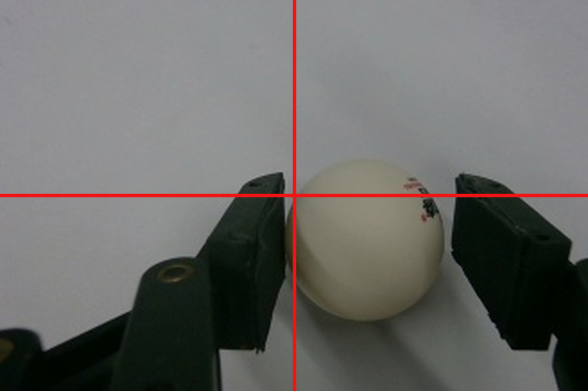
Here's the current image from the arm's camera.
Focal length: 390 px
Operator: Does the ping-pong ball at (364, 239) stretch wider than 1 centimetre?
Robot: Yes.
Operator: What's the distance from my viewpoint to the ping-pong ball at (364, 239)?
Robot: Roughly 7.9 centimetres.
